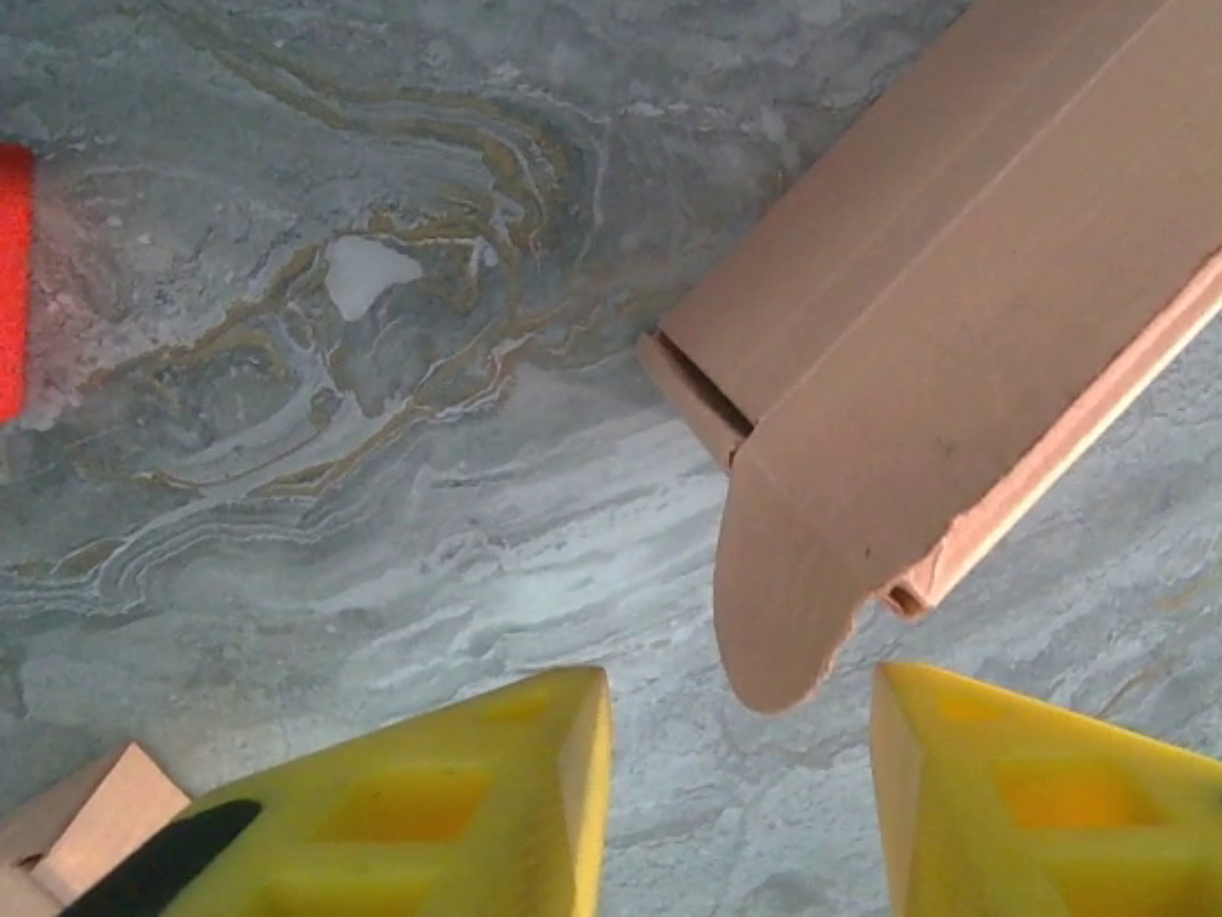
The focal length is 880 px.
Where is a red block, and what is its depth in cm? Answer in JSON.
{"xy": [16, 163], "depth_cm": 18.4}
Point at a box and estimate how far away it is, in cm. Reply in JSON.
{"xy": [72, 833], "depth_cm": 18.6}
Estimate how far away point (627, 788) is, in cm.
24.3
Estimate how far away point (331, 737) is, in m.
0.22
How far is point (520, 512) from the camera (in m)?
0.22
